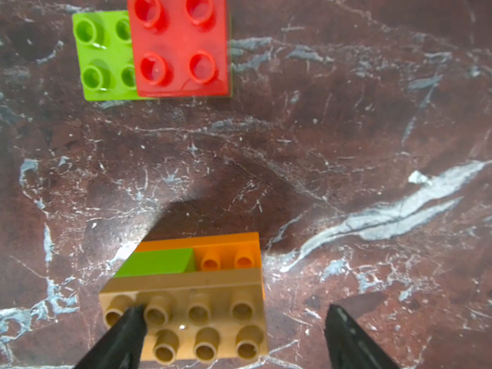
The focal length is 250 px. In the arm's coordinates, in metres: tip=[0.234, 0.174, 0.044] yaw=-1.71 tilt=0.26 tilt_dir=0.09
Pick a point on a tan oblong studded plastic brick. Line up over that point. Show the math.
Tan oblong studded plastic brick: pixel (208, 305)
Where the gripper would land: (235, 318)
Gap right in the picture: about -0.010 m
Gap up in the picture: about 0.008 m
Picture right, in the arm's axes = (cos(yaw), sin(yaw)) = (cos(-1.71), sin(-1.71)) = (-0.139, -0.990)
Picture up, in the arm's axes = (-sin(yaw), cos(yaw)) = (0.990, -0.139)
Move = gap right * picture right + gap up * picture up = -0.010 * (-0.139, -0.990) + 0.008 * (0.990, -0.139) = (0.009, 0.009) m
Target = tip + move = (0.234, 0.174) + (0.009, 0.009) = (0.243, 0.183) m
Distance to move = sqrt(0.009^2 + 0.009^2) = 0.013 m
Lined up to begin with (within 0.02 m)? 0.013 < 0.02, so yes
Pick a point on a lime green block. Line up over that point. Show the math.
Lime green block: pixel (167, 261)
Where the gripper would land: (235, 318)
Gap right in the picture: about -0.032 m
Gap up in the picture: about 0.012 m
Picture right, in the arm's axes = (cos(yaw), sin(yaw)) = (cos(-1.71), sin(-1.71)) = (-0.139, -0.990)
Picture up, in the arm's axes = (-sin(yaw), cos(yaw)) = (0.990, -0.139)
Move = gap right * picture right + gap up * picture up = -0.032 * (-0.139, -0.990) + 0.012 * (0.990, -0.139) = (0.016, 0.030) m
Target = tip + move = (0.234, 0.174) + (0.016, 0.030) = (0.250, 0.204) m
Distance to move = sqrt(0.016^2 + 0.030^2) = 0.034 m
Lined up to begin with (within 0.02 m)? 0.034 >= 0.02, so no
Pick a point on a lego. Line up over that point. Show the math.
Lego: pixel (177, 12)
Where the gripper would land: (235, 318)
Gap right in the picture: about -0.020 m
Gap up in the picture: about 0.100 m
Picture right, in the arm's axes = (cos(yaw), sin(yaw)) = (cos(-1.71), sin(-1.71)) = (-0.139, -0.990)
Picture up, in the arm's axes = (-sin(yaw), cos(yaw)) = (0.990, -0.139)
Move = gap right * picture right + gap up * picture up = -0.020 * (-0.139, -0.990) + 0.100 * (0.990, -0.139) = (0.102, 0.006) m
Target = tip + move = (0.234, 0.174) + (0.102, 0.006) = (0.336, 0.180) m
Distance to move = sqrt(0.102^2 + 0.006^2) = 0.102 m
Lined up to begin with (within 0.02 m)? 0.102 >= 0.02, so no
